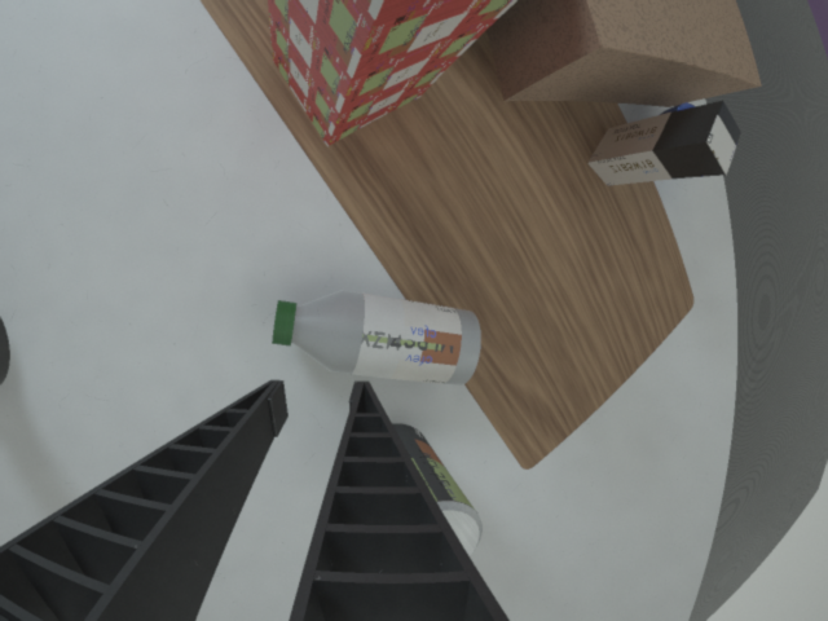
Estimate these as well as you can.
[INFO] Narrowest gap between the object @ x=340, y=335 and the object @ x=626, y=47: 7.1 inches
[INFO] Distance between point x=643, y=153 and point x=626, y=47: 4.0 inches
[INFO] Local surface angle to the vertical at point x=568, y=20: 0°
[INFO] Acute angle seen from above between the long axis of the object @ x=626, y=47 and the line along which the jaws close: 11°
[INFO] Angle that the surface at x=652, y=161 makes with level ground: 90°
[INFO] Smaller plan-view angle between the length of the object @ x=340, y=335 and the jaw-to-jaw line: 12°
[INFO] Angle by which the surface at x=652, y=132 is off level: 90°
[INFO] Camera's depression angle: 71°
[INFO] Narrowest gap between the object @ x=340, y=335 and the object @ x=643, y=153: 7.3 inches
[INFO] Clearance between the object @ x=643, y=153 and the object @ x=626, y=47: 1.1 inches
